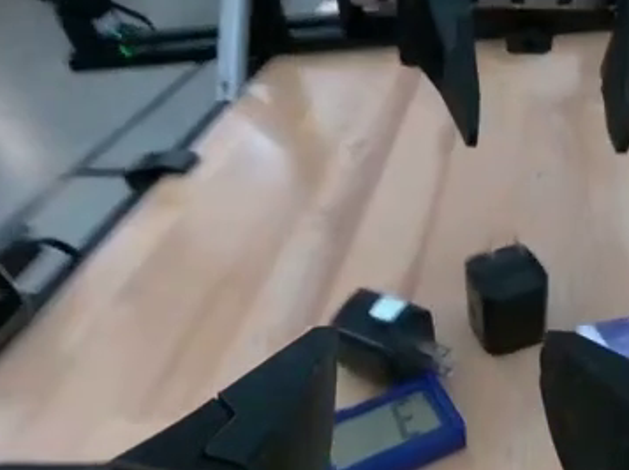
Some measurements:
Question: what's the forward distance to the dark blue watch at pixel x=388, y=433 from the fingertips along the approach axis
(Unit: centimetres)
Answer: 9.5 cm

